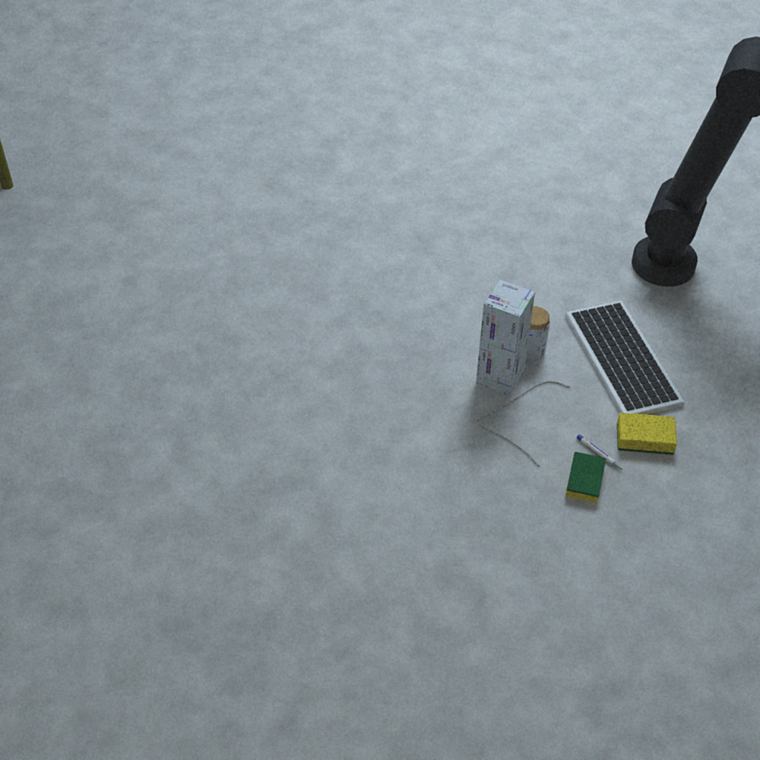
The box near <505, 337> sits 2.26 m from the camera.
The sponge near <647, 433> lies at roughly 2.26 m from the camera.
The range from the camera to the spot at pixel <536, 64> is 3.15 m.
